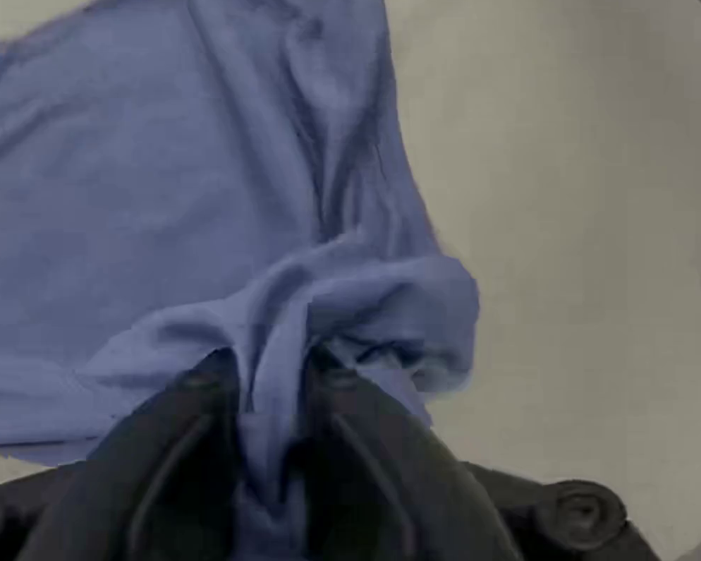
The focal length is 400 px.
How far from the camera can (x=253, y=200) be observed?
0.231m

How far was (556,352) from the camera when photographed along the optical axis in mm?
218

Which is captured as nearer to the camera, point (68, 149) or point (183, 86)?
point (68, 149)

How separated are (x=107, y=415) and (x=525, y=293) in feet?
0.744

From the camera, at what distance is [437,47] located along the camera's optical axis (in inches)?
11.28

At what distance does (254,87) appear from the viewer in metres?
0.231

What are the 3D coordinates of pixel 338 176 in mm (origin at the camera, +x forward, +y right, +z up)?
(229, -6, 60)

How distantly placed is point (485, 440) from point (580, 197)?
0.165 meters

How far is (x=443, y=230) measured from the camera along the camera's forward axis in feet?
0.780

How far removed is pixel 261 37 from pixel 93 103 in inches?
5.99

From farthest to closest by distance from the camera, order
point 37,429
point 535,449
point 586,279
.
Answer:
point 586,279
point 535,449
point 37,429

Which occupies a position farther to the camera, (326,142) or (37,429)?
(326,142)

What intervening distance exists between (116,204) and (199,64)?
13.0 cm

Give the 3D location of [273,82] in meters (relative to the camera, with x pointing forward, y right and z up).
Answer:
(0.234, -0.047, 0.127)

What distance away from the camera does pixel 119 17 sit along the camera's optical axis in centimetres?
29.0

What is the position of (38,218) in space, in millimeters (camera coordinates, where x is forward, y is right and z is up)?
(223, -219, 34)

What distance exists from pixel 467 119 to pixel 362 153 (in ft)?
0.282

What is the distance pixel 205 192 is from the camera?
23.3cm

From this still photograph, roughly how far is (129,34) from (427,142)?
0.289m

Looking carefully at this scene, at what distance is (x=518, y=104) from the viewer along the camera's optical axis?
27.0 centimetres

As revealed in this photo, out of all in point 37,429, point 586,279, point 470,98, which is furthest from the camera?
point 470,98

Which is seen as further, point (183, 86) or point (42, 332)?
point (183, 86)

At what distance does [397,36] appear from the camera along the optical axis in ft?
0.945
